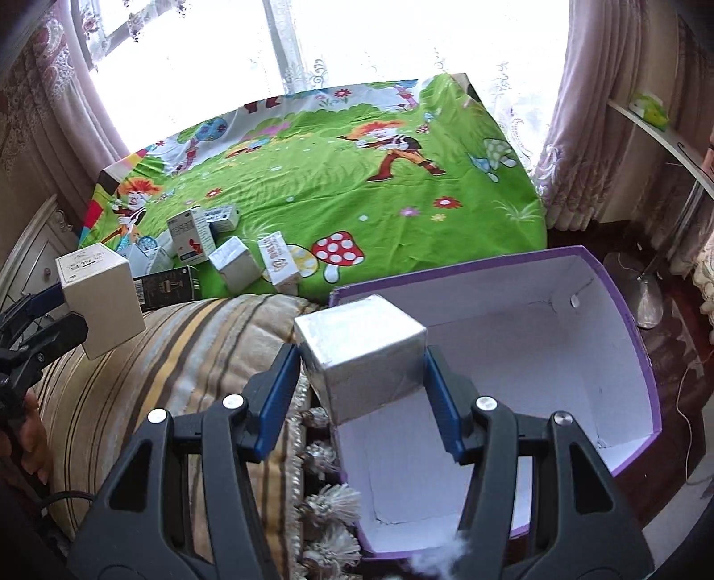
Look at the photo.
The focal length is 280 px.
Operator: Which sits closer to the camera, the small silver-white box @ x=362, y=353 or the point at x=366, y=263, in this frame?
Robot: small silver-white box @ x=362, y=353
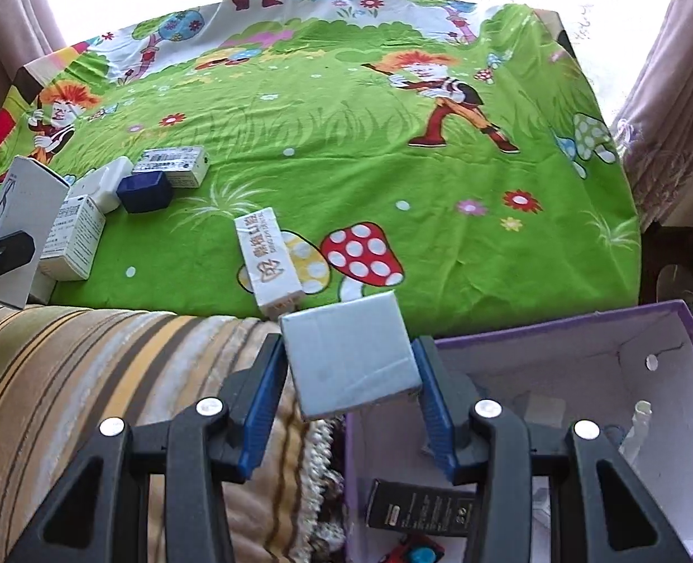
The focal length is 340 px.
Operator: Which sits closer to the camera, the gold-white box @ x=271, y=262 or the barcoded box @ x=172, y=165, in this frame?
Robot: gold-white box
